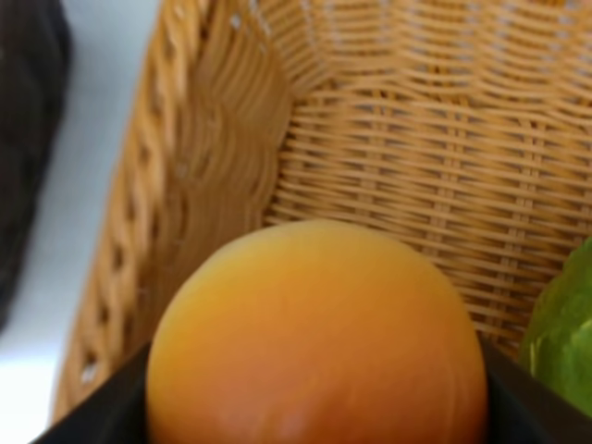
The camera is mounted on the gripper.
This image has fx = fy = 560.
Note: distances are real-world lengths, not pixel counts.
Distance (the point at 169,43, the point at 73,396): 8.9 cm
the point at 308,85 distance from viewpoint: 19.9 cm
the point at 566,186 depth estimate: 18.9 cm
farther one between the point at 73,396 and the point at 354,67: the point at 354,67
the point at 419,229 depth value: 19.2 cm
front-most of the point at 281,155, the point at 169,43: the point at 169,43
